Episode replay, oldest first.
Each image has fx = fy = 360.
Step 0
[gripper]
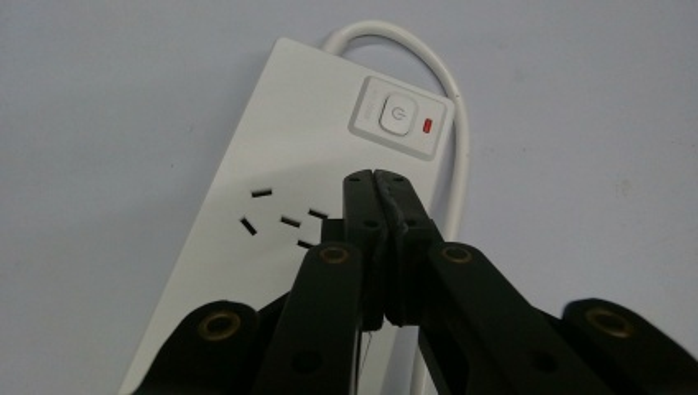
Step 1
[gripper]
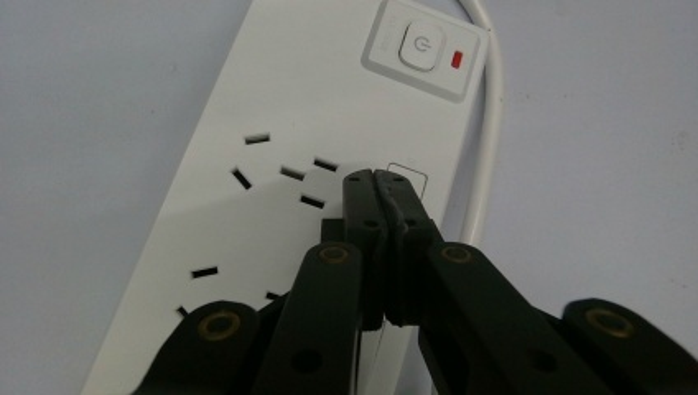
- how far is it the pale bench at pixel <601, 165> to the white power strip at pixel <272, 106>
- around 142 mm
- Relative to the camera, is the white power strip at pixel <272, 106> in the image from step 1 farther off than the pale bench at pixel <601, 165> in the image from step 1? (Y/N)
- N
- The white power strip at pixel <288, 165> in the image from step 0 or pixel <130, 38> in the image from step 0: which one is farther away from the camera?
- pixel <130, 38> in the image from step 0
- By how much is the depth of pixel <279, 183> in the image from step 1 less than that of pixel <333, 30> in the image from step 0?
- 75 mm
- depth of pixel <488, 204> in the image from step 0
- around 176 mm
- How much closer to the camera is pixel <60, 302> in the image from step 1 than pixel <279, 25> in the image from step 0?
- 63 mm
